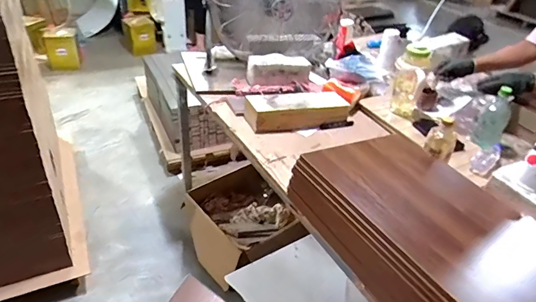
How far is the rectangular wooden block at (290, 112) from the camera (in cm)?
127.5
